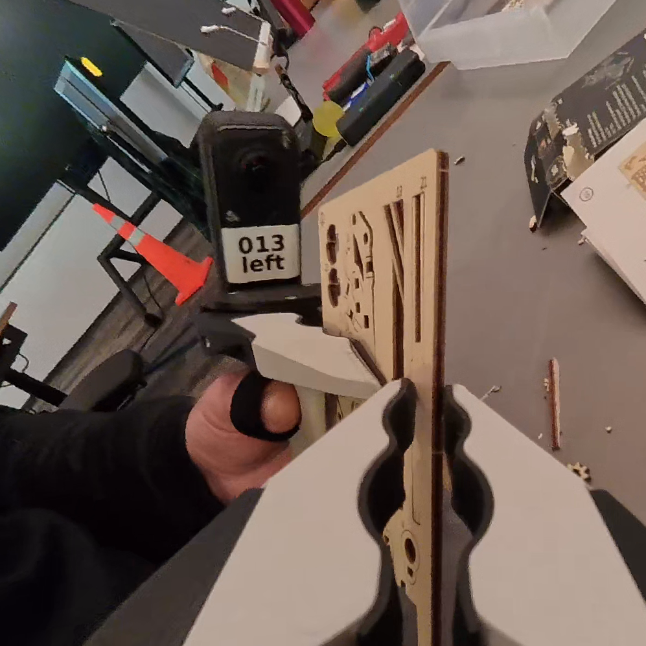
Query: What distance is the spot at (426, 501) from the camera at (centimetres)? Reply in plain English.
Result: It's roughly 14.0 centimetres from the lens.
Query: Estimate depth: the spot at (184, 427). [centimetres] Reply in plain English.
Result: The spot at (184, 427) sits about 31.6 centimetres away.
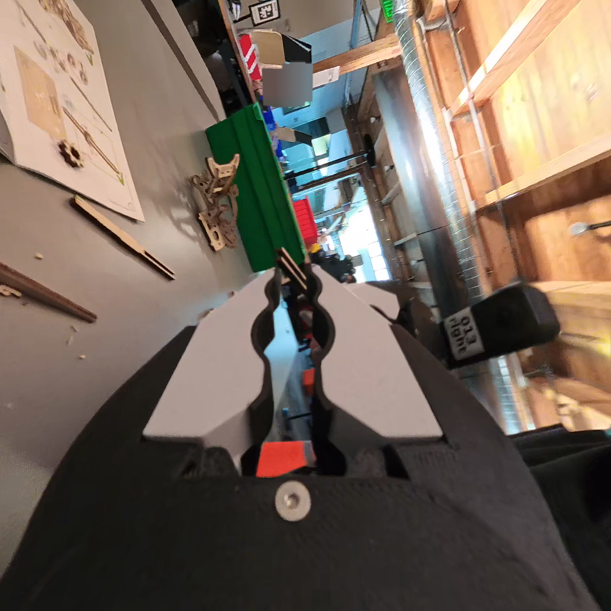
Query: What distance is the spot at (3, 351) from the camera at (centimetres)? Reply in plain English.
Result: It's roughly 10.1 centimetres from the lens.
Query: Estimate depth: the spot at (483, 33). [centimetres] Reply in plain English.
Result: The spot at (483, 33) sits about 338.7 centimetres away.
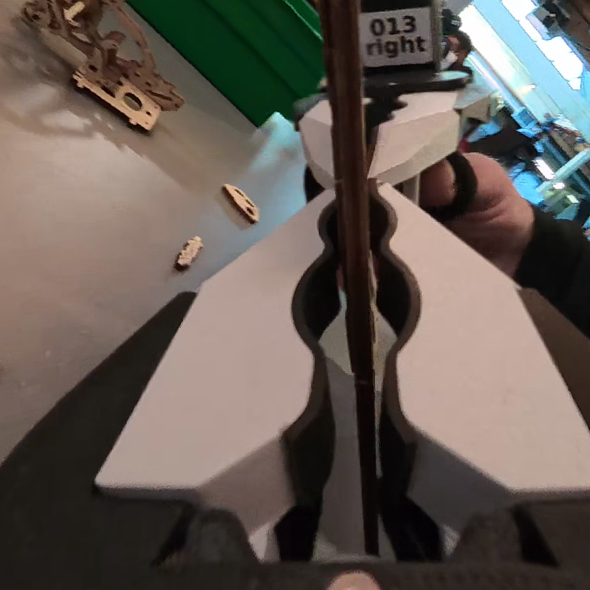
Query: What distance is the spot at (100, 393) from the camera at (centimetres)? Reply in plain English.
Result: It's roughly 8.1 centimetres from the lens.
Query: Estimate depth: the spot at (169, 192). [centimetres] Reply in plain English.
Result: The spot at (169, 192) sits about 30.4 centimetres away.
